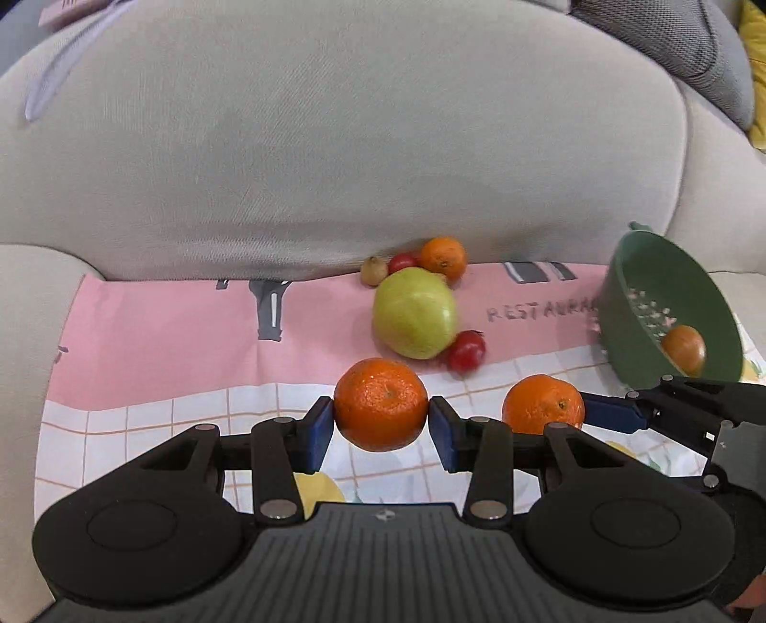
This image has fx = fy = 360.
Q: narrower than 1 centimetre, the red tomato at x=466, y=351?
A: No
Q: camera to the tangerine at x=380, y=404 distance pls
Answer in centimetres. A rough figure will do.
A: Depth: 13 centimetres.
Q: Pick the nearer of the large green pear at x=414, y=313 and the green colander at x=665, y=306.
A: The large green pear is nearer the lens.
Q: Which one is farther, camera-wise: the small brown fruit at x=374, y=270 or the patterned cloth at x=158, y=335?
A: The small brown fruit is further away.
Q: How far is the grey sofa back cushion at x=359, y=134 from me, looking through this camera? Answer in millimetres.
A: The depth is 264 millimetres.
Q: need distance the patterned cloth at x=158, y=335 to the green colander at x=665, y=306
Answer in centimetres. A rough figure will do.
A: I get 54 centimetres.
